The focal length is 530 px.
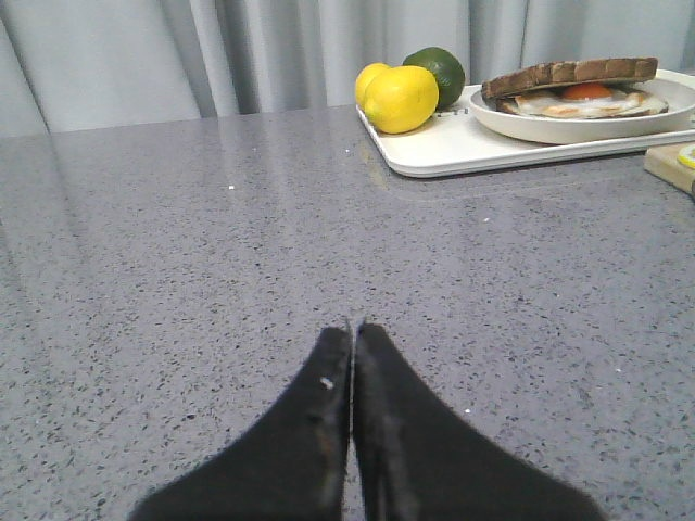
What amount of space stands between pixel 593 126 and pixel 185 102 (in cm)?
48.0

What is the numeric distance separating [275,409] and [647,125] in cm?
43.4

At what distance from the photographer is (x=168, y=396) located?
22.1 centimetres

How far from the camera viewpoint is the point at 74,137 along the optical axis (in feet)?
2.12

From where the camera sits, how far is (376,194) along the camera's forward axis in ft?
1.31

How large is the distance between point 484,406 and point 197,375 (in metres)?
0.12

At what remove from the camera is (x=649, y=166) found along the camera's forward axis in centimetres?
39.3

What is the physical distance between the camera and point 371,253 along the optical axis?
0.32 metres

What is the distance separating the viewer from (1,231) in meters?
0.40

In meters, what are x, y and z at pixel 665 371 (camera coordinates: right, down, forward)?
(0.123, 0.053, 0.208)

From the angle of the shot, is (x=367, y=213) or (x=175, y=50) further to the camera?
(x=175, y=50)

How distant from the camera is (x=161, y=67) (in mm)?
654

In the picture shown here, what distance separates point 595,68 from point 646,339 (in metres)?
0.33

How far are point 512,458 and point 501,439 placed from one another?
0.13 meters

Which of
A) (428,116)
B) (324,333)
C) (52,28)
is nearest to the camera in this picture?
(324,333)

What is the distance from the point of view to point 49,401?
226 mm

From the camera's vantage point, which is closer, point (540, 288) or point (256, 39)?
point (540, 288)

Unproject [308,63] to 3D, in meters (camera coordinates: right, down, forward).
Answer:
(-0.051, -0.225, 0.696)

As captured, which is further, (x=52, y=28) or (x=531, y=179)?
(x=52, y=28)

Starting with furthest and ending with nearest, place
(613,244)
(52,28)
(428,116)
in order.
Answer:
(52,28), (428,116), (613,244)

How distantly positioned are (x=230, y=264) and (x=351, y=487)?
17.0 centimetres

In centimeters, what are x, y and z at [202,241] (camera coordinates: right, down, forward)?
(-9.6, 0.3, 35.2)

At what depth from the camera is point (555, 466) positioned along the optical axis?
175mm
